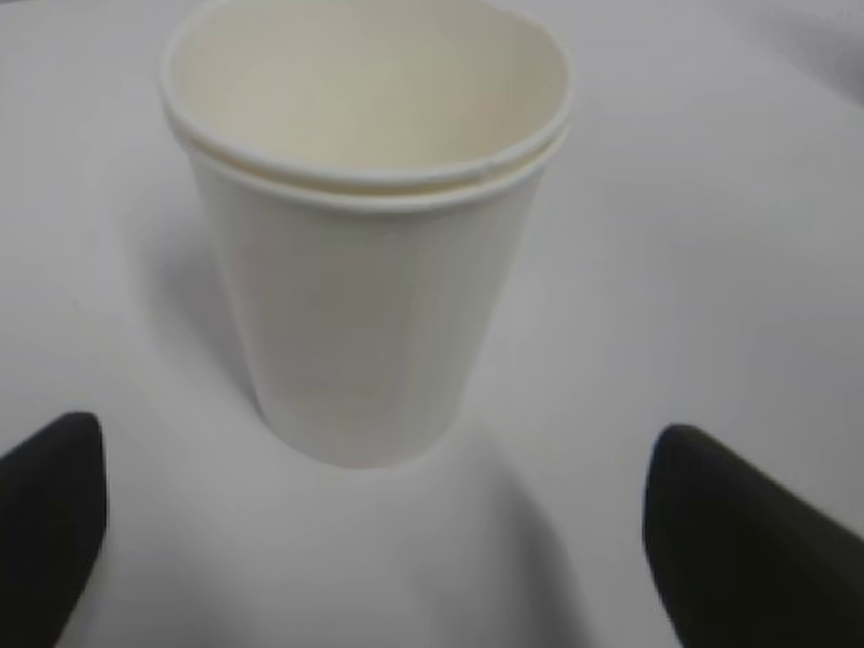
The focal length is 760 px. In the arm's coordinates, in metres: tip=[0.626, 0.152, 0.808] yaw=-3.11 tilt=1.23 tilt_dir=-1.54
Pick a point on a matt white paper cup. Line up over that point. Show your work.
Matt white paper cup: pixel (367, 122)
Going straight down, the gripper lands at: (378, 567)
Gap right in the image ≈ -0.005 m
Gap up in the image ≈ 0.077 m
Image right, in the arm's axes = (cos(yaw), sin(yaw)) = (cos(-3.11), sin(-3.11)) = (-1.000, -0.032)
Image up, in the arm's axes = (-sin(yaw), cos(yaw)) = (0.032, -1.000)
Move = gap right × image right + gap up × image up = -0.005 × (-1.000, -0.032) + 0.077 × (0.032, -1.000) = (0.007, -0.077) m
Target = tip + move = (0.626, 0.152) + (0.007, -0.077) = (0.633, 0.075) m
Length of the move = √(0.007² + (-0.077)²) = 0.077 m
Lined up to begin with (within 0.02 m)? 0.077 ≥ 0.02, so no
